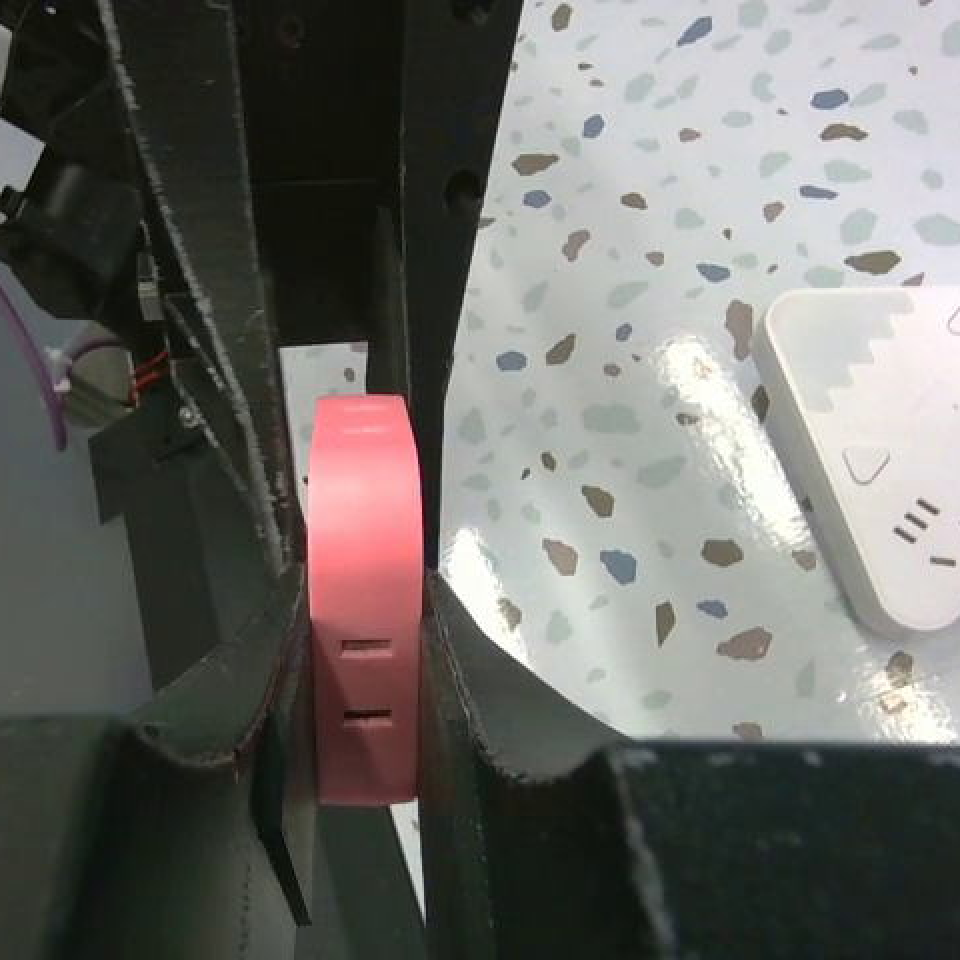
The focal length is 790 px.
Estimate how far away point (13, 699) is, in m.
0.464
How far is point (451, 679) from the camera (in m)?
0.092
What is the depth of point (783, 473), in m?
0.328
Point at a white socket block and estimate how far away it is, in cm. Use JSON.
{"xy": [883, 379], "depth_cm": 28.4}
